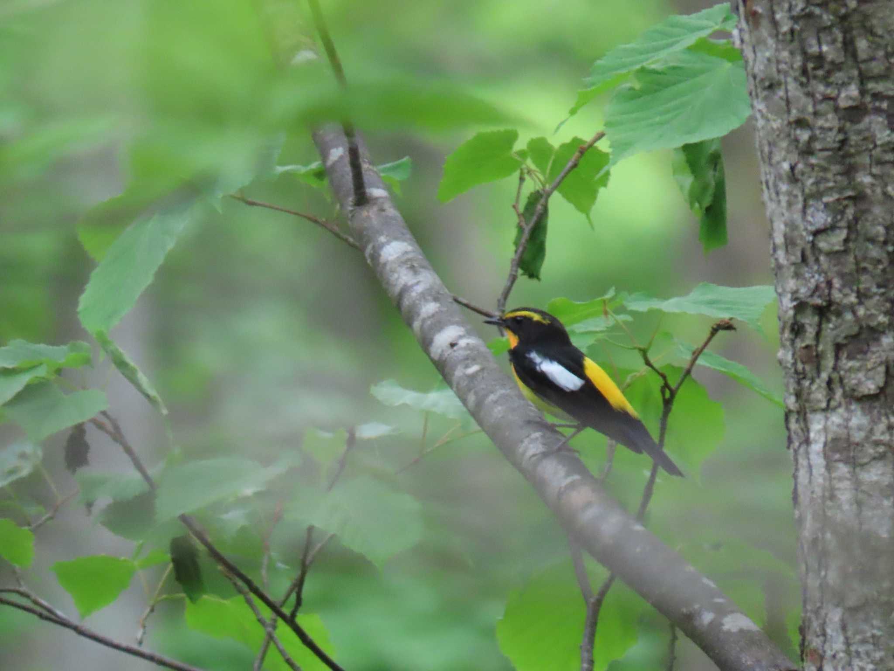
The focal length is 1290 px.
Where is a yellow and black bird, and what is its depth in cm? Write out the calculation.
Location: (572, 383)
Endpoints: (500, 317), (681, 474)
Size in pixels = √((681 − 500)² + (474 − 317)²) = 240 px
Actual size ≈ 13.8 cm
Distance = focal length × actual size ÷ size in pixels = 1290 × 13.8 ÷ 240 = 74.2 cm
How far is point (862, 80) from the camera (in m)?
0.424
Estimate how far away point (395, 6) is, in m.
0.326
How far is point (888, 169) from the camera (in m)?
0.423
